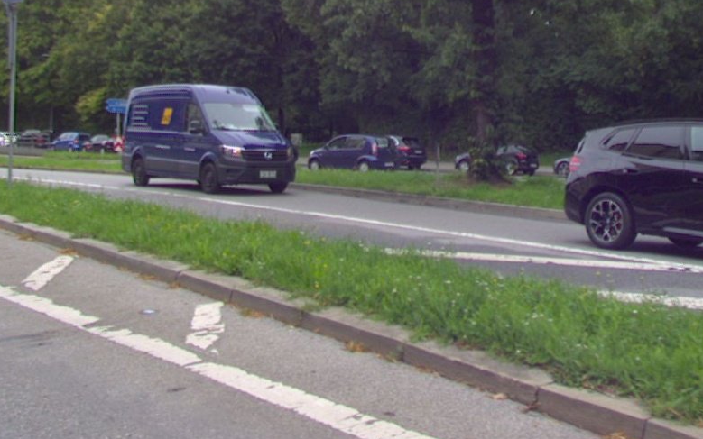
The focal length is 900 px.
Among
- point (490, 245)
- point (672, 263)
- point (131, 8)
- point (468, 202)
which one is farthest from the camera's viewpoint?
point (131, 8)

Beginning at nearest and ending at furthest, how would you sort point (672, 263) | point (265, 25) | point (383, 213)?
point (672, 263) < point (383, 213) < point (265, 25)

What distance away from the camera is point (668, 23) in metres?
41.0

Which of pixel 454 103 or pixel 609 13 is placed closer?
pixel 609 13

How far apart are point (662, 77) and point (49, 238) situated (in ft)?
131

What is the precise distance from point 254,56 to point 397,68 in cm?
966

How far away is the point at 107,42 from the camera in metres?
76.5

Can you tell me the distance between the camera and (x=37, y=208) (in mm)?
12437

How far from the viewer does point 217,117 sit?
22867 mm

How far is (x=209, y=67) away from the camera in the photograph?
200 ft

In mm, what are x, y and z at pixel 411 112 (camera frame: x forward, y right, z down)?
(54173, 3688, -6329)

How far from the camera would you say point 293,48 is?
61.1 meters

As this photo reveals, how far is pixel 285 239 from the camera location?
862 cm

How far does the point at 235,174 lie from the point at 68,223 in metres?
9.99

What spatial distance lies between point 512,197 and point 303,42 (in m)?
44.7

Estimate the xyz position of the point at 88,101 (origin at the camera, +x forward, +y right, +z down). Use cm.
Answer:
(7563, -2180, -965)

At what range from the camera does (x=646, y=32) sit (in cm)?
3794

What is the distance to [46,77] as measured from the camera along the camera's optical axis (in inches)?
3151

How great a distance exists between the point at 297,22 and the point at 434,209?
1630 inches

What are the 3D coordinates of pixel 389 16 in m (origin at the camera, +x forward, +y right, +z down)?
(50.06, 2.16, -11.12)

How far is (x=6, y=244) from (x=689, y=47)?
41.9 metres

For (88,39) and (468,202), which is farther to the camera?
(88,39)

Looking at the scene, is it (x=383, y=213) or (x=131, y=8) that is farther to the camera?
(x=131, y=8)
